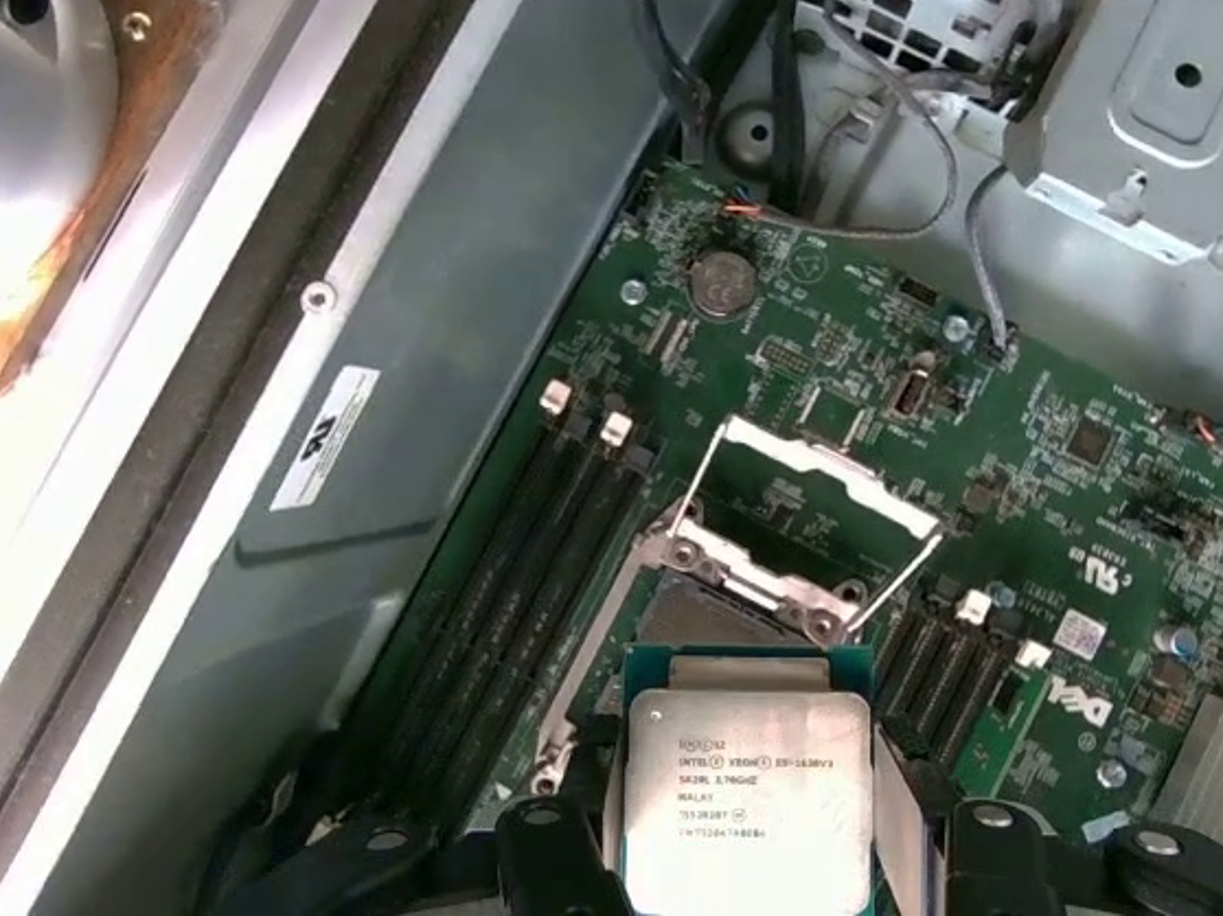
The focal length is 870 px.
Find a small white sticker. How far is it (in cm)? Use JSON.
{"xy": [353, 384], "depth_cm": 16.4}
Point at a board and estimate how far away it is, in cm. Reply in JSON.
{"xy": [1039, 456], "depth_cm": 26.6}
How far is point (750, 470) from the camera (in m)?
0.268
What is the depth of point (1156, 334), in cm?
28.3
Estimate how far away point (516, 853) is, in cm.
10.2
